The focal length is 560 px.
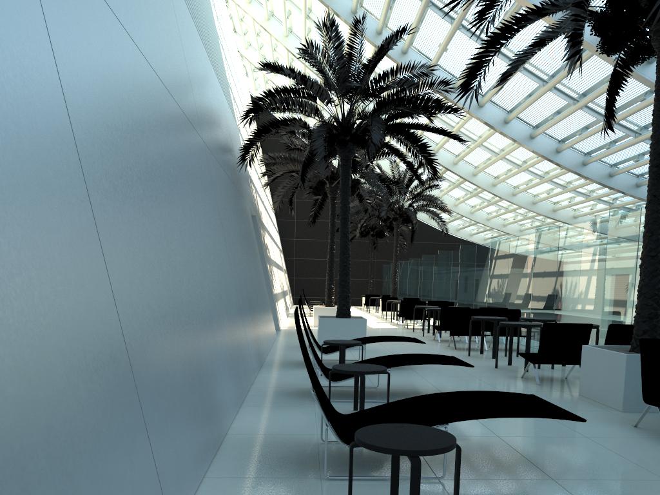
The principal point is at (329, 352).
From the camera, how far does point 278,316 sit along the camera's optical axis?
16.5 meters

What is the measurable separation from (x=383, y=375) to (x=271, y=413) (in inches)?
118

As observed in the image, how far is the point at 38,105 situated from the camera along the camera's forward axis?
7.71 feet

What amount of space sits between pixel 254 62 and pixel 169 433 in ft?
97.4

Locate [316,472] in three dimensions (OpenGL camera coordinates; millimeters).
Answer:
(-99, -859, -4002)

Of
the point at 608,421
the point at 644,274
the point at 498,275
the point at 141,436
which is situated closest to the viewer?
the point at 141,436

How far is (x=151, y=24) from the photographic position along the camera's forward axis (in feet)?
17.7

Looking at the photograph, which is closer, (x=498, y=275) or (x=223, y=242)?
(x=223, y=242)

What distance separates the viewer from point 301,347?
3.73 meters

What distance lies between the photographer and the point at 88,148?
2862mm

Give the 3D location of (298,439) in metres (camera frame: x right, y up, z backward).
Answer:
(-0.27, -0.75, -4.86)

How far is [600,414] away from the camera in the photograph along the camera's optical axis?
6.12 meters

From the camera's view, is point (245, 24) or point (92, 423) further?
point (245, 24)

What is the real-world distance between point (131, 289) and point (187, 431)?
1.04 metres

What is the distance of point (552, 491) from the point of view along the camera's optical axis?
3.73 meters

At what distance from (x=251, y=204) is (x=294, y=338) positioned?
387 cm

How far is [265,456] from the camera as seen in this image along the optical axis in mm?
4363

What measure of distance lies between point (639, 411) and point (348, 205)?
24.7ft

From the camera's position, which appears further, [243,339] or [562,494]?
[243,339]

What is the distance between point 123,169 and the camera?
3.42m

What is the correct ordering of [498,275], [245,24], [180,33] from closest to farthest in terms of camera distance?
[180,33]
[498,275]
[245,24]

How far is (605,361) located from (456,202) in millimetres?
24606

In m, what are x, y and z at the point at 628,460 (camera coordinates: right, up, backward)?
(2.36, -0.86, -4.46)
